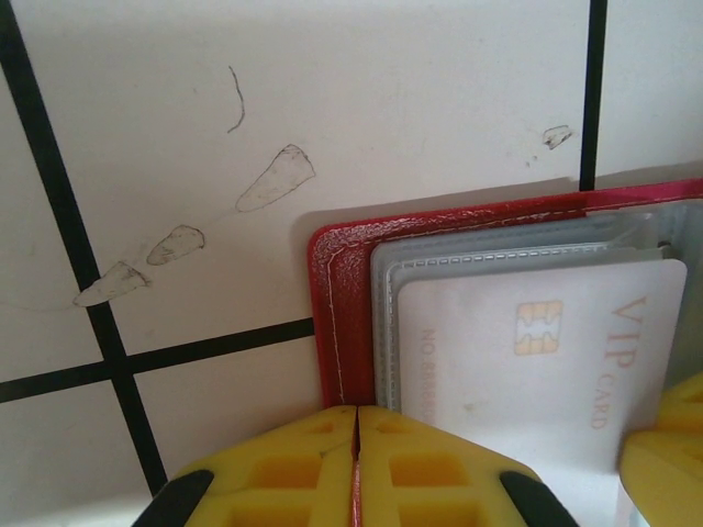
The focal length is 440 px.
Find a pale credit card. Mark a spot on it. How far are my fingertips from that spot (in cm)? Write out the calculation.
Where the fingertips would meet: pixel (356, 424), depth ≈ 9.4 cm
Pale credit card: pixel (535, 365), depth ≈ 8.5 cm
Ahead = object depth - fingertip depth = 8.5 - 9.4 = -0.9 cm
Right of the fingertips ≈ 3.5 cm
Down from the fingertips ≈ -1.5 cm
Distance = sqrt(ahead^2 + right^2 + down^2) = sqrt((-0.9)^2 + 3.5^2 + (-1.5)^2) = 3.9 cm
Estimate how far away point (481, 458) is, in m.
0.07
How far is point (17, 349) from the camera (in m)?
0.07
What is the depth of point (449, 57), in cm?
7.8
